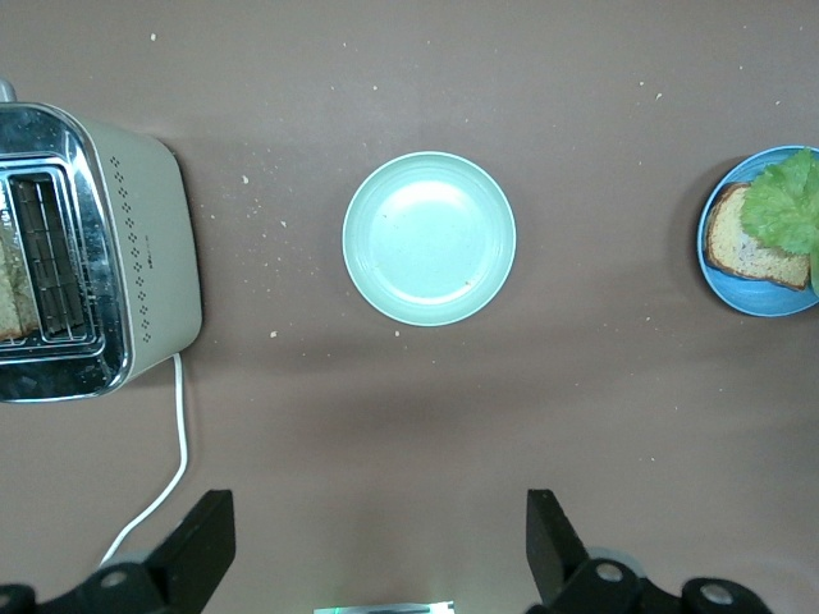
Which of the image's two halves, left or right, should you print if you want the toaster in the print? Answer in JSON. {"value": "left"}
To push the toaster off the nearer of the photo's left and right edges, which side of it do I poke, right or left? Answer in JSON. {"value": "right"}
